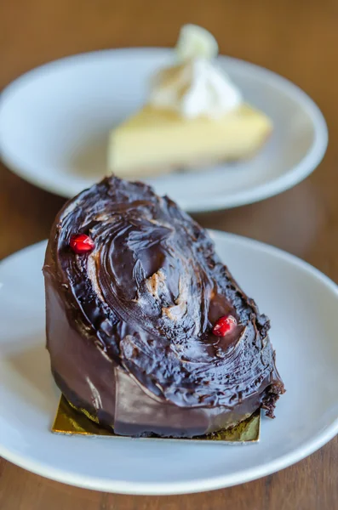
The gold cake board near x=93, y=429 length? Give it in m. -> 0.074 m
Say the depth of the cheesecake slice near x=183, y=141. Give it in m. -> 0.584 m
